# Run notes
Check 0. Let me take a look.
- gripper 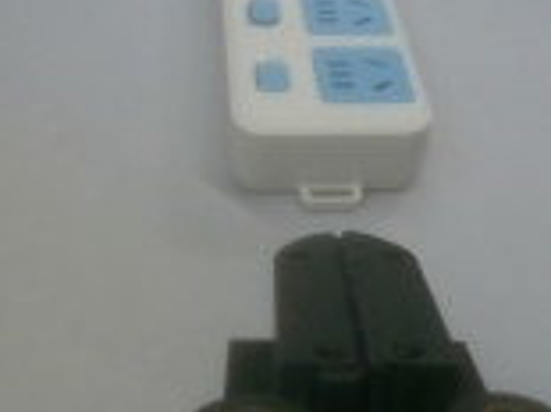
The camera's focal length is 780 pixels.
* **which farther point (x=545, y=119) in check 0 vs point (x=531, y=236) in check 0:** point (x=545, y=119) in check 0
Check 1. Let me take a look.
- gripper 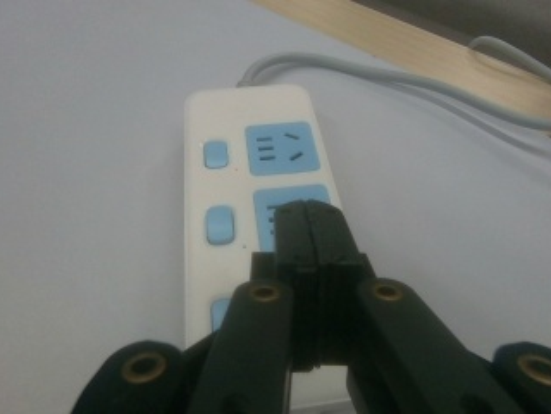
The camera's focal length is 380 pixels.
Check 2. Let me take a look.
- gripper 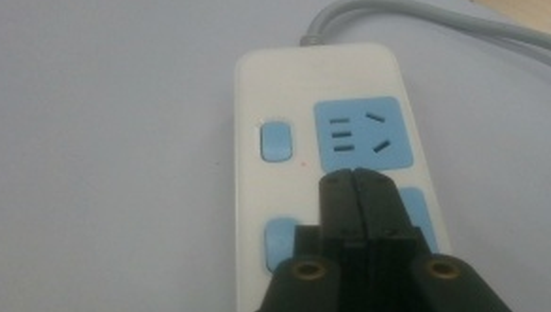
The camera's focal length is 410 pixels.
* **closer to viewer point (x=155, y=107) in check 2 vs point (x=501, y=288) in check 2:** point (x=501, y=288) in check 2
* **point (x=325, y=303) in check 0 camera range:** 0.093 meters
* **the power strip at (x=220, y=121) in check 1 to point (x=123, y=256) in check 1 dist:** 0.086 meters
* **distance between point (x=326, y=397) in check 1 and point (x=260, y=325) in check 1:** 0.080 meters
